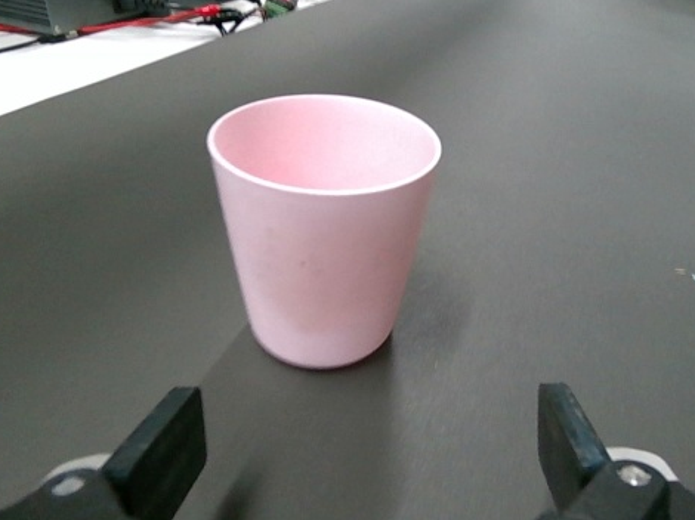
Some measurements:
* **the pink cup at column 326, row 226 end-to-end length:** 10 centimeters
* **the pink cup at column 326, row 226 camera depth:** 17 centimeters
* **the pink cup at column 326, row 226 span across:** 7 centimeters
